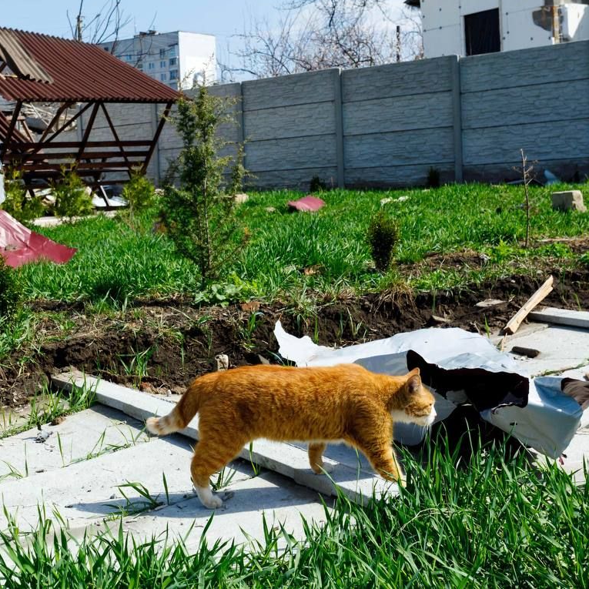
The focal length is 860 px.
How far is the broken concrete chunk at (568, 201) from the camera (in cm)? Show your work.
Opposite edges: (551, 201), (584, 201)
True size ≈ 33.2 cm
Size in pixels = 584 - 551 = 33 px
Distance = focal length × true size / size in pixels = 860 × 33.2 / 33 = 865.2 cm
